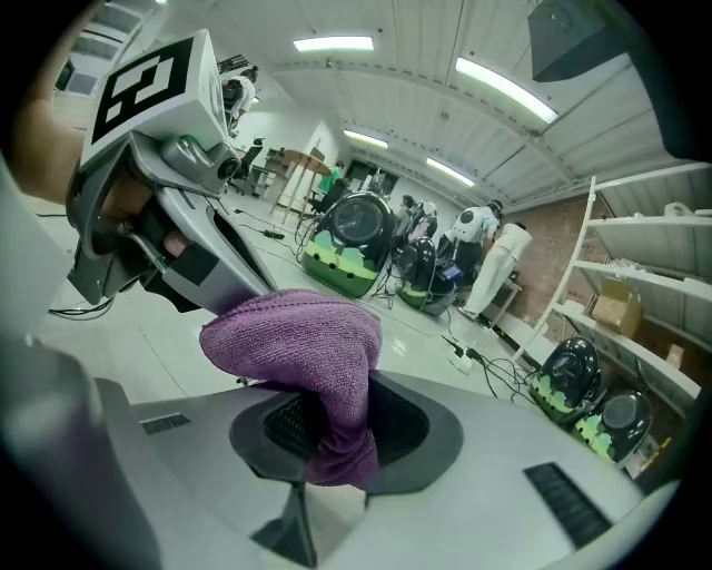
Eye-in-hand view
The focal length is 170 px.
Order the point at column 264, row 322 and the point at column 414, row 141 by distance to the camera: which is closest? the point at column 264, row 322
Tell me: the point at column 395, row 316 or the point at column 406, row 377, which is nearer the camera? the point at column 406, row 377
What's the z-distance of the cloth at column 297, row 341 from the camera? approximately 7.6cm
